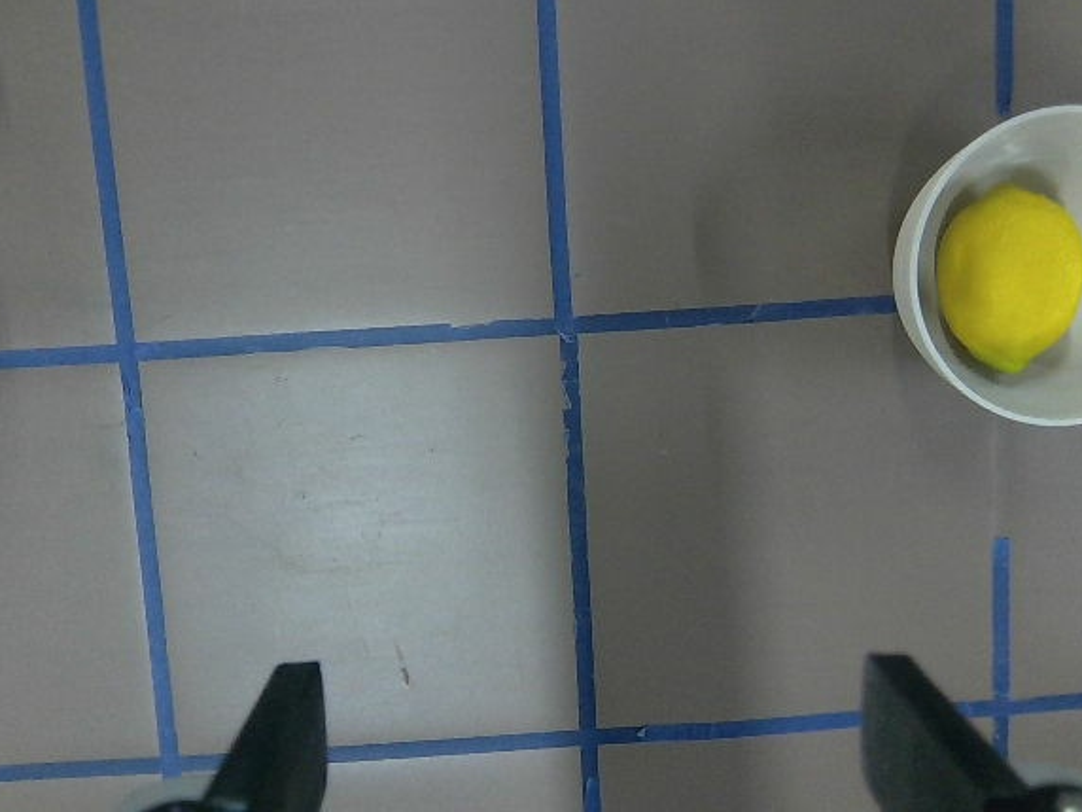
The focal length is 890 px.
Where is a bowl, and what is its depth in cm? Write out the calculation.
Position in the image: (1058, 150)
Edge pixels: (1006, 122), (1006, 417)
Size in the image = 417 - 122 = 295 px
True size ≈ 15.0 cm
Distance = focal length × true size / size in the image = 890 × 15.0 / 295 = 45.3 cm
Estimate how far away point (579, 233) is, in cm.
47.9
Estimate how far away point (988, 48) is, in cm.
46.3
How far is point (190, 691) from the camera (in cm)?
52.0
